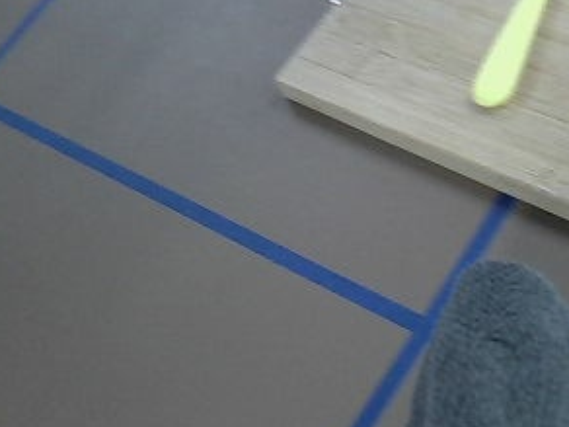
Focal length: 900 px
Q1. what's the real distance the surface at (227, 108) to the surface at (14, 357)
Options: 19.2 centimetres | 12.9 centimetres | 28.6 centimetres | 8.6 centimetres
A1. 19.2 centimetres

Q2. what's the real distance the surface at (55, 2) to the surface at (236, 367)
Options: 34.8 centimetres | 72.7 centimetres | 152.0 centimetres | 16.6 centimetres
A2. 34.8 centimetres

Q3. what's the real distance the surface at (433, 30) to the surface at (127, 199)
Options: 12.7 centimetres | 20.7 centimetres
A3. 20.7 centimetres

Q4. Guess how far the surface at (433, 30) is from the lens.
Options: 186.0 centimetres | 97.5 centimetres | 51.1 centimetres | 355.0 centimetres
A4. 51.1 centimetres

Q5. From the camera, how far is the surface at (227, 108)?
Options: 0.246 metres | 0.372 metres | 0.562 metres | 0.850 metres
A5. 0.562 metres

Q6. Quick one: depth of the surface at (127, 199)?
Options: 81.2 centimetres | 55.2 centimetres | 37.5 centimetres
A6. 55.2 centimetres

